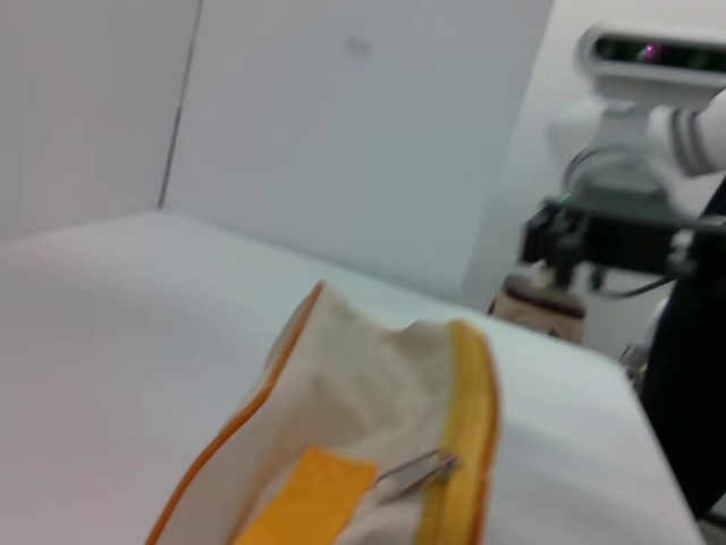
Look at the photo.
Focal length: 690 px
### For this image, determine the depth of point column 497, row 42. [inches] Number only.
31.7

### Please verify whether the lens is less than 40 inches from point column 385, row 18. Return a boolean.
true

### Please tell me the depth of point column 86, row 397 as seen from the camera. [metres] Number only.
0.433

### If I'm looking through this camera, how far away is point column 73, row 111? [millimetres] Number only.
684

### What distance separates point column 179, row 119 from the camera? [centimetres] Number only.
90.3

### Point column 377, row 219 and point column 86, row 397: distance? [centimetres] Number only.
50.8

